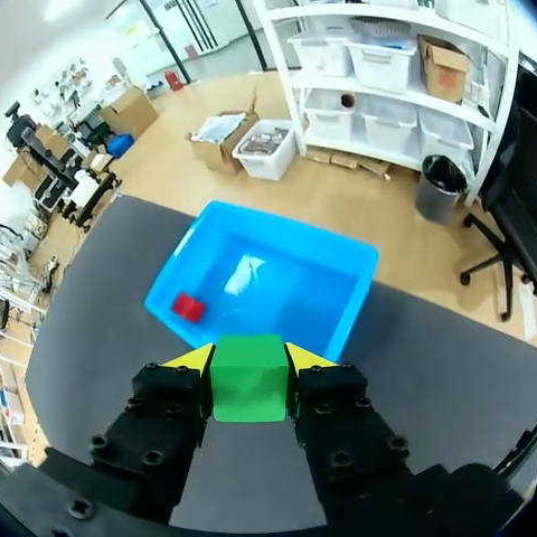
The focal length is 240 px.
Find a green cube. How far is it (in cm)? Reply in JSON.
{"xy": [248, 386], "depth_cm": 9.3}
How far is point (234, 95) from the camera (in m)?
2.19
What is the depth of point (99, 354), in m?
0.34
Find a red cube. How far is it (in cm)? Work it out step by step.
Pixel: (186, 305)
Endpoints: (174, 300), (203, 316)
Apparent size = √((203 − 174)² + (316 − 300)²) = 33 px
Real size ≈ 4.3 cm
Depth = focal length × real size / apparent size = 240 × 4.3 / 33 = 31.3 cm
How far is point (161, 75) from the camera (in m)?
2.85
